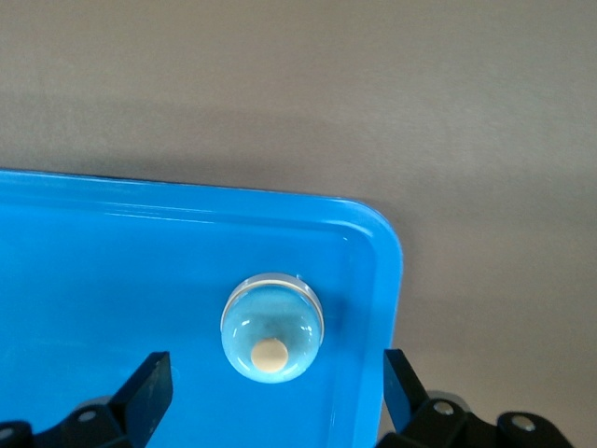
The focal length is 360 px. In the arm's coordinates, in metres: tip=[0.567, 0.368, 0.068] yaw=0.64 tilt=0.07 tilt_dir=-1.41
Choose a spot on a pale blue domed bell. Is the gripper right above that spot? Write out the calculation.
Pale blue domed bell: pixel (271, 328)
Spot straight below the gripper: (281, 324)
Gap right in the image: about -0.006 m
Gap up in the image: about -0.001 m
Image right, in the arm's axes = (cos(yaw), sin(yaw)) = (cos(0.64), sin(0.64)) = (0.802, 0.597)
Image up, in the arm's axes = (-sin(yaw), cos(yaw)) = (-0.597, 0.802)
Move = gap right * image right + gap up * image up = -0.006 * (0.802, 0.597) + (-0.001) * (-0.597, 0.802) = (-0.004, -0.004) m
Target = tip + move = (0.567, 0.368) + (-0.004, -0.004) = (0.563, 0.364) m
Length of the move = sqrt((-0.004)^2 + (-0.004)^2) = 0.006 m
Lined up (within 0.02 m)? 0.006 < 0.02, so yes
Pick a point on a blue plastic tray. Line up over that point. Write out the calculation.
Blue plastic tray: pixel (112, 261)
Spot straight below the gripper: (281, 324)
Gap right in the image: about -0.108 m
Gap up in the image: about 0.027 m
Image right, in the arm's axes = (cos(yaw), sin(yaw)) = (cos(0.64), sin(0.64)) = (0.802, 0.597)
Image up, in the arm's axes = (-sin(yaw), cos(yaw)) = (-0.597, 0.802)
Move = gap right * image right + gap up * image up = -0.108 * (0.802, 0.597) + 0.027 * (-0.597, 0.802) = (-0.103, -0.043) m
Target = tip + move = (0.567, 0.368) + (-0.103, -0.043) = (0.464, 0.325) m
Length of the move = sqrt((-0.103)^2 + (-0.043)^2) = 0.112 m
Lined up before the move (within 0.02 m)? 0.112 >= 0.02, so no
